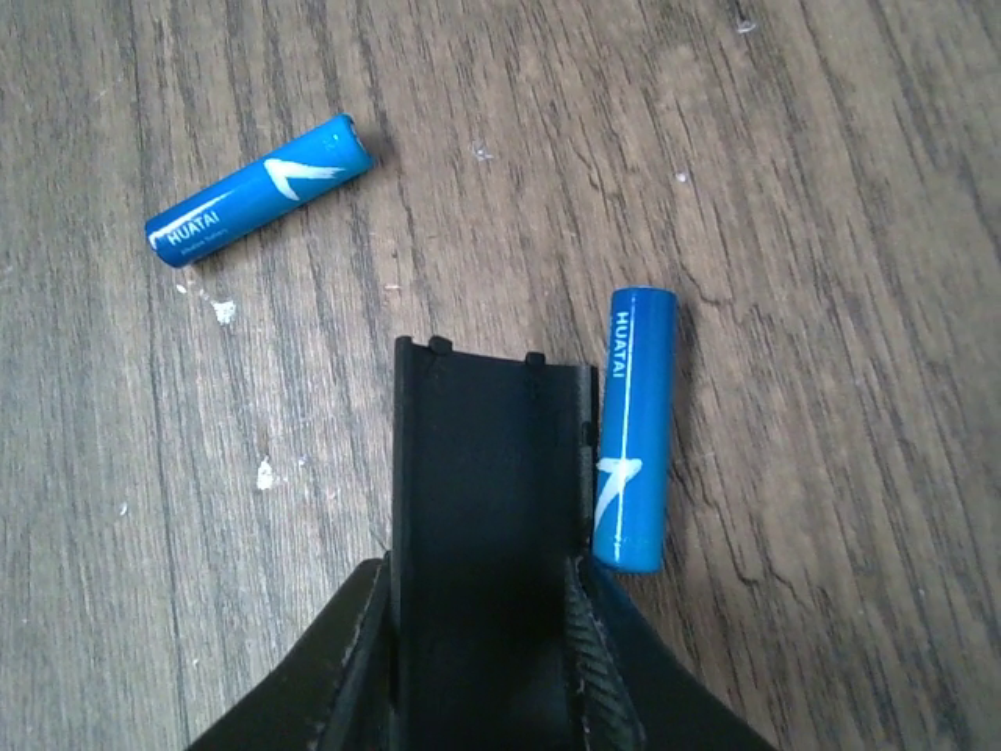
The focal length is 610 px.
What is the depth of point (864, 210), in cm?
9.8
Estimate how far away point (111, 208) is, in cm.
12.3
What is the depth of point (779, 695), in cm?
9.2
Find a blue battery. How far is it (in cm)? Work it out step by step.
Pixel: (324, 157)
Endpoints: (153, 248), (359, 139)
Size in the image = sqrt((359 - 153)^2 + (248 - 139)^2) = 233 px
Physical size ≈ 4.2 cm
Depth = focal length * physical size / size in the image = 610 * 4.2 / 233 = 11.0 cm
